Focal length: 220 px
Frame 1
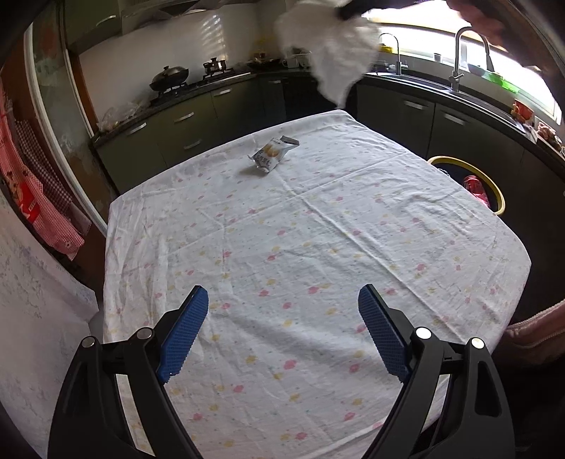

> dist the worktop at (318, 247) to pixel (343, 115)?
17 inches
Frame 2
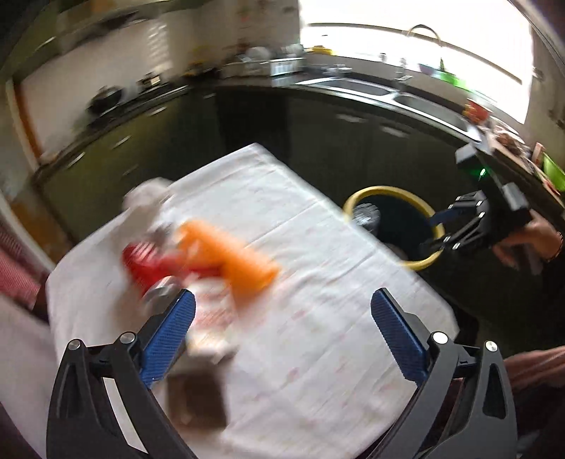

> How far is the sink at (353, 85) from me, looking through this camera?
35 inches
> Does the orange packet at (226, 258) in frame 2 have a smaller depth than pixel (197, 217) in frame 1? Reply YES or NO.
YES
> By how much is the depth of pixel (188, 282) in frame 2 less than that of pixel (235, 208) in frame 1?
3 inches
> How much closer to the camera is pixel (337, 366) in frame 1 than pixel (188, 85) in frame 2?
43 inches
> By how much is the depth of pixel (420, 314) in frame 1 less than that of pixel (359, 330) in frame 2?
3 inches
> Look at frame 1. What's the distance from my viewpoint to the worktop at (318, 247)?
9 inches
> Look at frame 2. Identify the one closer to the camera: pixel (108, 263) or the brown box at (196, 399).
The brown box at (196, 399)
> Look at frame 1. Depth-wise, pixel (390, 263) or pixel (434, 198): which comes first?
Pixel (390, 263)
